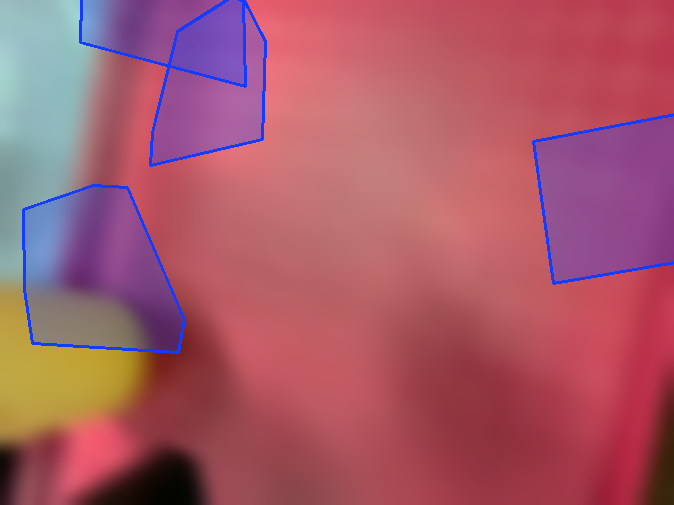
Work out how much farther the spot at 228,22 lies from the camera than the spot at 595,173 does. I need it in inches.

4.5 inches

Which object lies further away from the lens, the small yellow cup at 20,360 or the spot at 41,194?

the spot at 41,194

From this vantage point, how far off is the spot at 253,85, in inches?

12.5 inches

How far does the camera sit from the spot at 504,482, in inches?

9.1 inches

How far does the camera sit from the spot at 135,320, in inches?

13.8 inches

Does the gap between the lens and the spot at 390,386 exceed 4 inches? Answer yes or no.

yes

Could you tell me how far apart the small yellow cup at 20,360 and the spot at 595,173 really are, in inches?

9.1 inches

